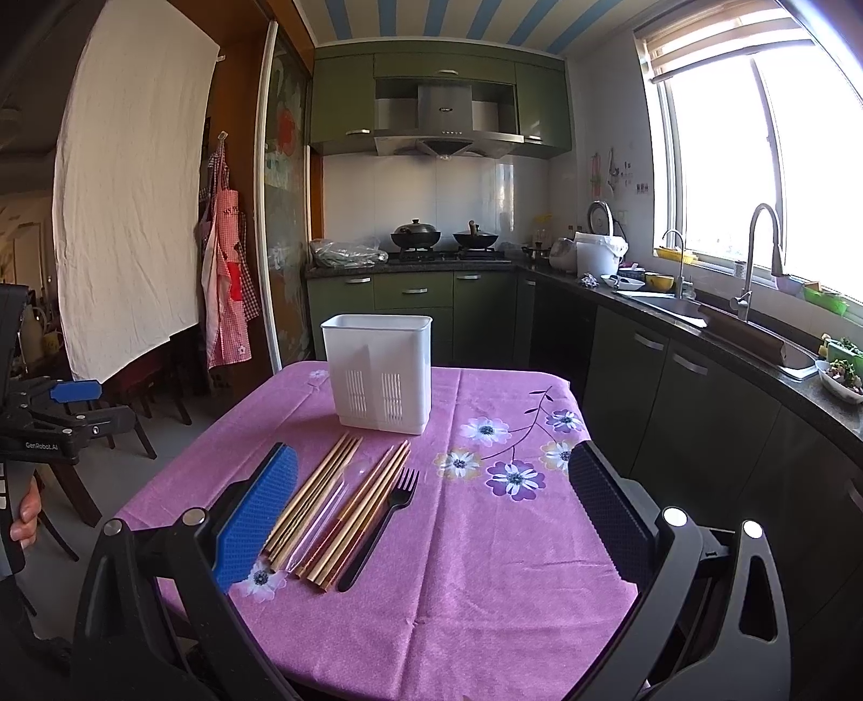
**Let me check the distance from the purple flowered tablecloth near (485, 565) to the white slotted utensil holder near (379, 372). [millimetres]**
Approximately 271 millimetres

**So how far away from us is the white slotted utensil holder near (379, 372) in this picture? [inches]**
Approximately 17.0 inches

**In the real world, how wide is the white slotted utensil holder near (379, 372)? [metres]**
Approximately 0.142 metres

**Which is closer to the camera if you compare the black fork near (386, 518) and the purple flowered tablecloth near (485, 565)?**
The purple flowered tablecloth

